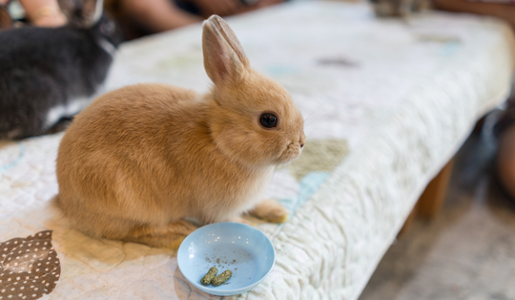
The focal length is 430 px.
need width of the blue ceramic bowl
A rough figure will do.
3 inches.
need width of the tan rabbit @ [179, 151]
A rough figure will do.
5 inches.
How long is the tan rabbit @ [179, 151] physically? A rough figure will do.
9 inches.
